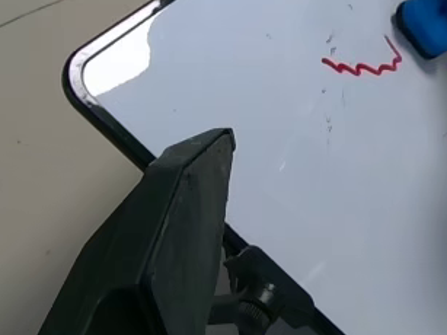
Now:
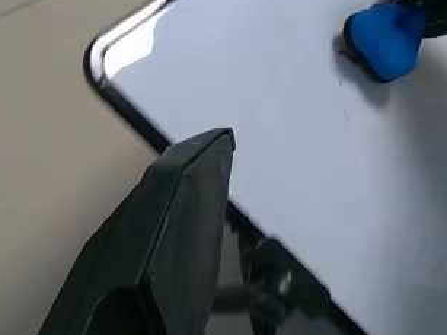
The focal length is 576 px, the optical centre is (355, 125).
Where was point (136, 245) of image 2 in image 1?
on the gripper
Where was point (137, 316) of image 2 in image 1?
on the gripper
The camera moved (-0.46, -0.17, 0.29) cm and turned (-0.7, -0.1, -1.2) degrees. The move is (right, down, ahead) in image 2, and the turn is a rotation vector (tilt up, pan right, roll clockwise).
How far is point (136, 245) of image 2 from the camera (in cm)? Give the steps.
Same point in image 1: it moves with the camera, so can't triangulate
Depth: about 7.6 cm
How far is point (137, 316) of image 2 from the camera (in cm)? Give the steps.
Same point in image 1: it moves with the camera, so can't triangulate
Depth: about 7.4 cm
